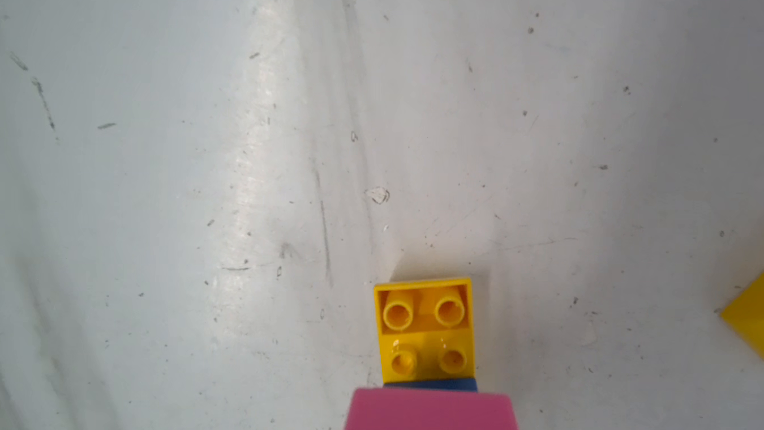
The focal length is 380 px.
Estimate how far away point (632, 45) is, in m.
0.12
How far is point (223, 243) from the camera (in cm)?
13.6
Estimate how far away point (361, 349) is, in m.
0.15
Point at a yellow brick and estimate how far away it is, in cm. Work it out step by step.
Pixel: (423, 310)
Endpoints: (378, 334), (472, 327)
Size in pixels = √((472 − 378)² + (334 − 327)²) = 94 px
Actual size ≈ 3.0 cm
Depth = focal length × actual size ÷ size in pixels = 380 × 3.0 ÷ 94 = 12.1 cm
